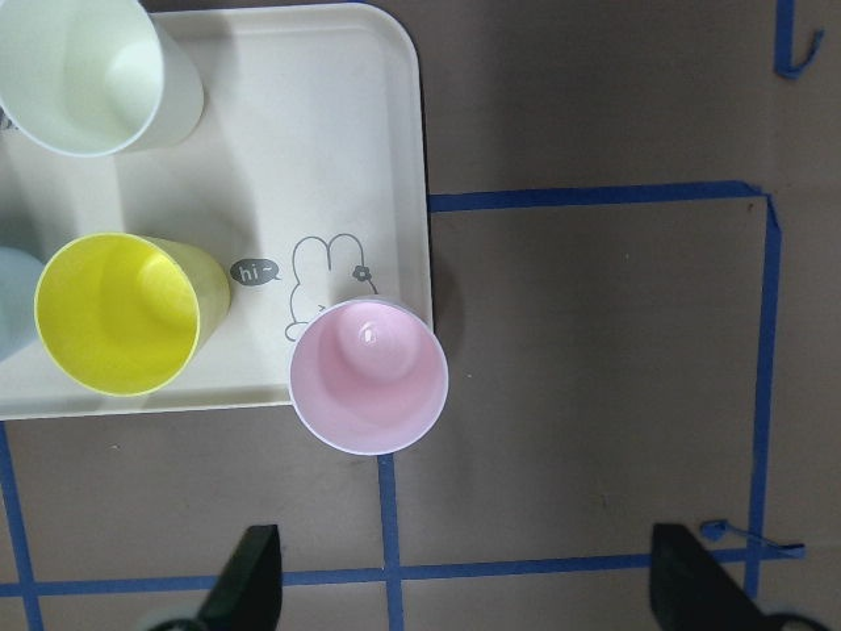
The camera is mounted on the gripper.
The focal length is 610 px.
Prompt: Work out how much the end effector should move sideways and vertically to point at the paper cup @ column 129, row 305.
A. 17.8 cm left, 4.4 cm down
B. 17.8 cm left, 4.4 cm up
C. 17.8 cm right, 4.4 cm down
D. 17.8 cm right, 4.4 cm up
Response: B

Prompt: Camera distance of the paper cup @ column 129, row 305?
A. 61.3 cm
B. 33.9 cm
Response: B

Prompt: Is the gripper lined up with the pink IKEA cup @ column 369, row 377 to within 2 cm?
A. Yes
B. No
Response: B

Prompt: Teleop check — nudging the hand 10 cm forward, would it still be short of the pink IKEA cup @ column 369, row 377?
A. No
B. Yes
Response: B

